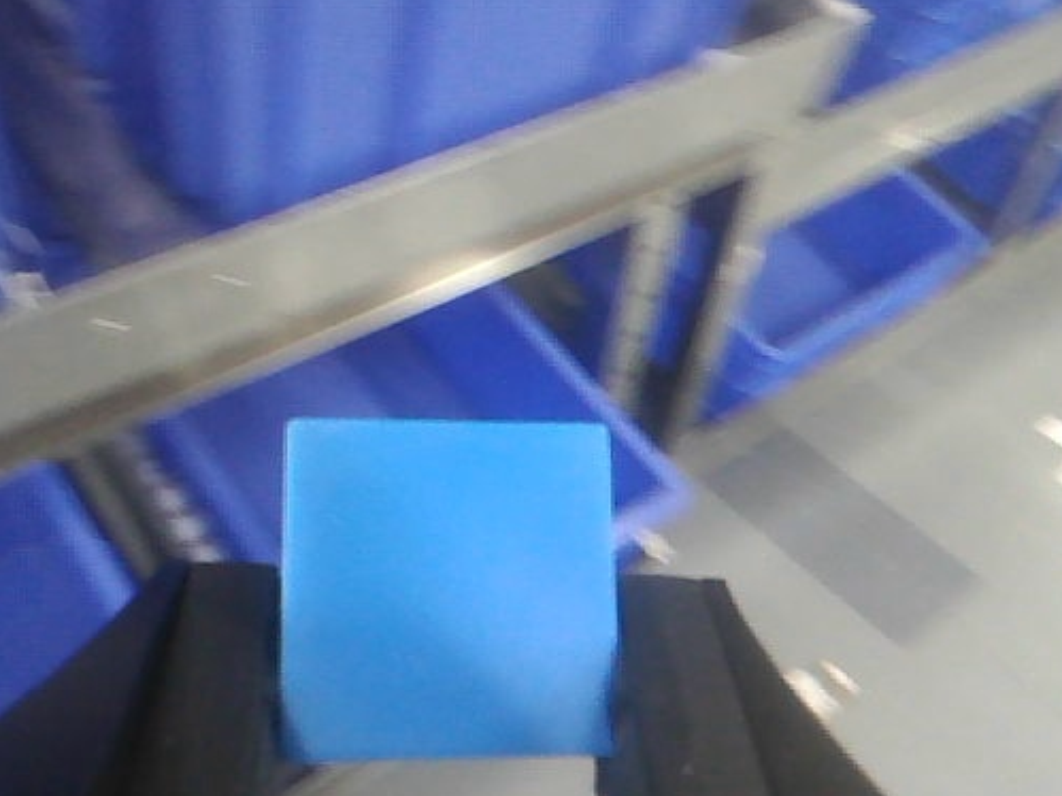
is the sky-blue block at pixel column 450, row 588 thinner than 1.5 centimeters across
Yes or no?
No.
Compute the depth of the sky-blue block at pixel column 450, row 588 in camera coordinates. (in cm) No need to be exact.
12 centimeters.
